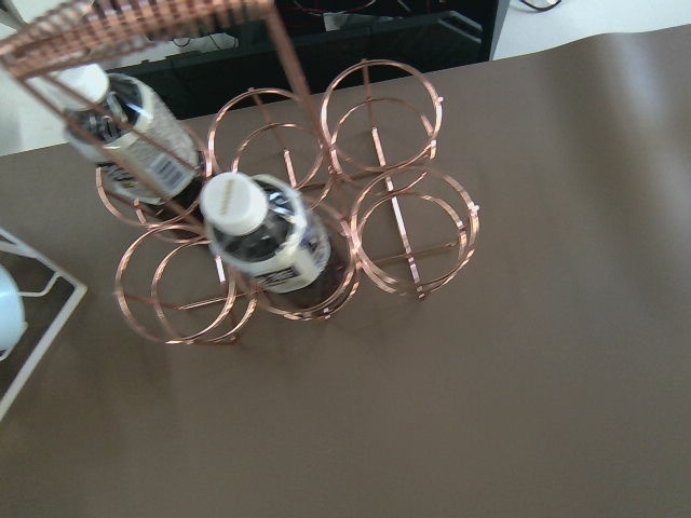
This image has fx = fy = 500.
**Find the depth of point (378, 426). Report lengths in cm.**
It's about 43.5 centimetres away.

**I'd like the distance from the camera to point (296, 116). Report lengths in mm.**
About 487 millimetres.

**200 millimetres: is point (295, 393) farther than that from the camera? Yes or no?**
yes

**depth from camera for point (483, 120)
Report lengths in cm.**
Roughly 47.9 centimetres from the viewpoint.

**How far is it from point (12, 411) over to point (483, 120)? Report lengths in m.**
0.511 metres or so.

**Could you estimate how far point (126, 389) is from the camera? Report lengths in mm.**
450 millimetres or so.

